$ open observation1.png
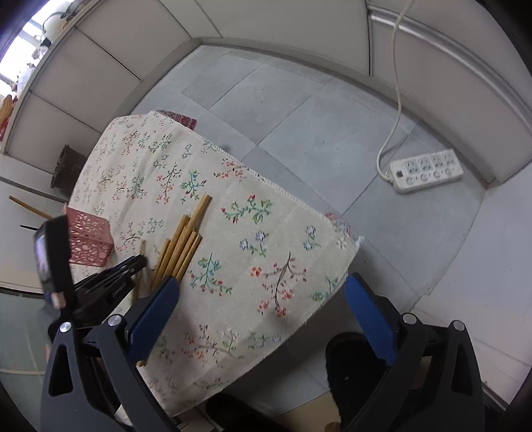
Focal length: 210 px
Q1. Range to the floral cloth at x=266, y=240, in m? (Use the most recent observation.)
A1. ~0.193 meters

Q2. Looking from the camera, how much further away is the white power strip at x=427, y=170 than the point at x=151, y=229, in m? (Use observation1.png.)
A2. ~0.086 meters

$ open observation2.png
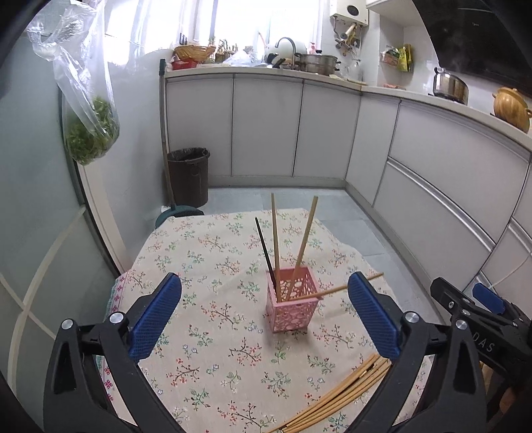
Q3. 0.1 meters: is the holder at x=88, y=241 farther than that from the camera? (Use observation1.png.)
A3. Yes

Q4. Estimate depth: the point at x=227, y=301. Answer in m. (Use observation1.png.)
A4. ~0.194 meters

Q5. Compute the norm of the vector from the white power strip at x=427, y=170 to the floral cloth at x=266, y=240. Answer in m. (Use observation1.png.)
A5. ~0.421 meters

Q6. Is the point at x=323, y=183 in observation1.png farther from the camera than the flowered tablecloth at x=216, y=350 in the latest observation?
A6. Yes

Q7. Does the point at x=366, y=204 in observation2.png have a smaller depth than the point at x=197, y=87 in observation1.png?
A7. No

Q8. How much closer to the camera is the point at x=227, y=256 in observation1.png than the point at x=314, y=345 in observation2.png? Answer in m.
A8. 0.106 meters

